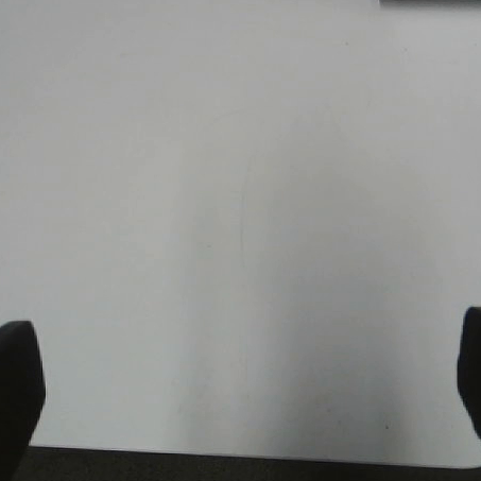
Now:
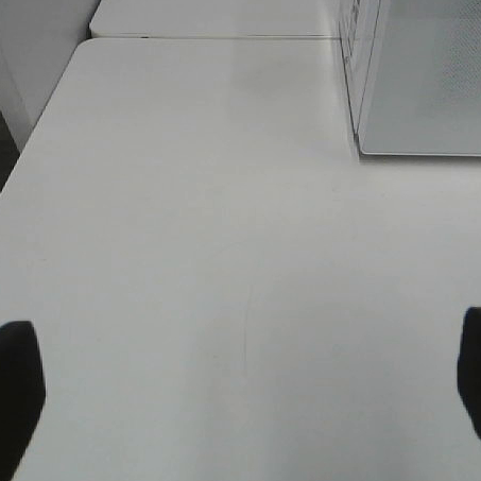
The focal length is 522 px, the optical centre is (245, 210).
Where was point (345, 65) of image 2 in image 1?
out of view
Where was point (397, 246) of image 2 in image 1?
[417, 118]
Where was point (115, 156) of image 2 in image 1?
out of view
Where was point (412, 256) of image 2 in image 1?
[433, 130]
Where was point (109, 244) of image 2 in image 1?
[81, 115]
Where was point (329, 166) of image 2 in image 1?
[343, 12]
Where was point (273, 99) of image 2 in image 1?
out of view
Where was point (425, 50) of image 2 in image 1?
out of view
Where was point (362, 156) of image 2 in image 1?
out of view
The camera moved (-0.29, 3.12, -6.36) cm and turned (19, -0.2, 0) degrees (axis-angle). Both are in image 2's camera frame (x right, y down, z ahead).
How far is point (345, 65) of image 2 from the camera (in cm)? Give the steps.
Same point in image 1: out of view, so can't triangulate
Depth ~ 62.7 cm
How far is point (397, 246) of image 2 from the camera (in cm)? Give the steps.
Same point in image 1: (417, 118)
Lens distortion: small
Without the rotation = (417, 118) rotated by (-19, 0.2, 0) degrees = (419, 293)
Shift in y = 293 - 246 = 47 px
Pixels from centre = 293 - 210 = 83 px
Depth = (focal length * move down - pixels from centre * move ahead) / shift = (522 * 3.12 - 83 * (-6.36)) / 47 = (1628.64 - (-527.88)) / 47 = 2156.52 / 47 = 45.9 cm
